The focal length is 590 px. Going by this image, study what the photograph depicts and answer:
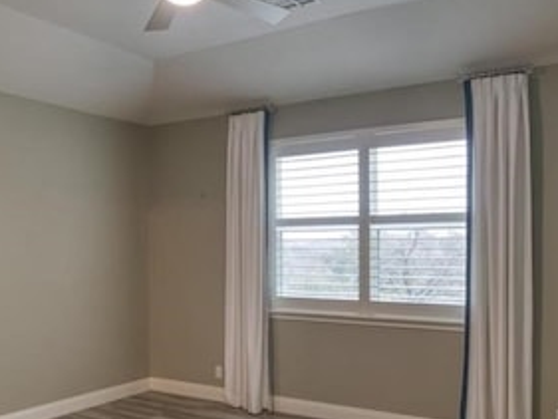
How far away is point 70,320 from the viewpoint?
5.32 metres

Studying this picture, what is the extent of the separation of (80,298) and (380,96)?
3274 millimetres

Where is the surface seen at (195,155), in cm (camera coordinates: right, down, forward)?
(-86, -53, 603)

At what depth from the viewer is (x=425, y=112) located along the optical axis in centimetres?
486

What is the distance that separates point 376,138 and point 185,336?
8.99 ft

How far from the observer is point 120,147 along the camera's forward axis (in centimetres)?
599

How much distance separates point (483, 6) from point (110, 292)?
408cm

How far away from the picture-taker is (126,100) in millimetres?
5720

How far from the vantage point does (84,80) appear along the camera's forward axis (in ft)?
17.0

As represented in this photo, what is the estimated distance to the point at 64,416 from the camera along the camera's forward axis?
5086 millimetres

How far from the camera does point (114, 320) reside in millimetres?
5769

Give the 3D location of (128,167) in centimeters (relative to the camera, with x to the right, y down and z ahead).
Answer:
(-157, -42, 607)

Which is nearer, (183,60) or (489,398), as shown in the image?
(489,398)

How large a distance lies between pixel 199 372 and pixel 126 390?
2.54ft

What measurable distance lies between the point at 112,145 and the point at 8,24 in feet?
5.85

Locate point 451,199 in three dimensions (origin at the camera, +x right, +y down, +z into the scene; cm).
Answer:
(135, -6, 475)

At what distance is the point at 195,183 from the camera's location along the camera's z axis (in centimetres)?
602

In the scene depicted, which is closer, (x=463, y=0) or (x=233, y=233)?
(x=463, y=0)

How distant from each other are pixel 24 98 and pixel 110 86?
758mm

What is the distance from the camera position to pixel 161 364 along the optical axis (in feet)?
20.0

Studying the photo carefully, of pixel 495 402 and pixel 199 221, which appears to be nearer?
pixel 495 402
